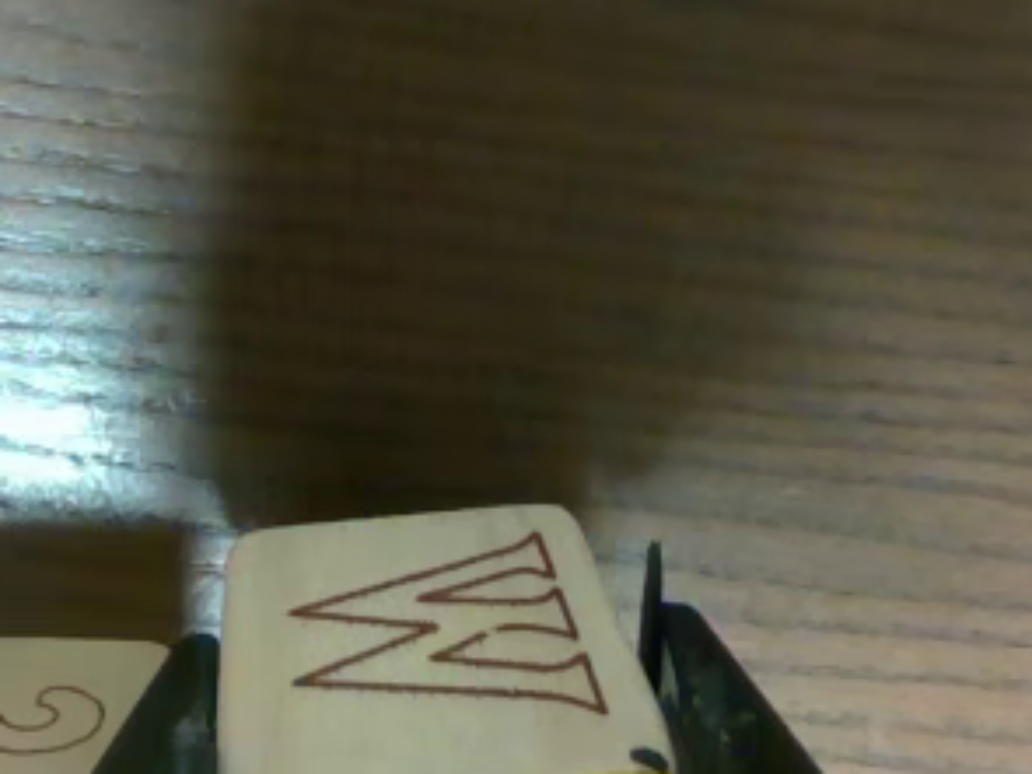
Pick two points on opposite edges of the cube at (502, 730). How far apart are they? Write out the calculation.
Physical size ≈ 3.1 cm
Edge pixels: (222, 730), (662, 730)
Size in pixels = 662 − 222 = 440 px
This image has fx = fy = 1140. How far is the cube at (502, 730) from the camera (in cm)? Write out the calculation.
Distance from the camera = focal length × physical size ÷ size in pixels = 1140 × 3.1 ÷ 440 = 8.0 cm
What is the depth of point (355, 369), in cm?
10.9
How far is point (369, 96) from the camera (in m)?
0.103
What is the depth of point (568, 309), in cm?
10.9
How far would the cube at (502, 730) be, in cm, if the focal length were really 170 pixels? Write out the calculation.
Distance from the camera = focal length × physical size ÷ size in pixels = 170 × 3.1 ÷ 440 = 1.2 cm
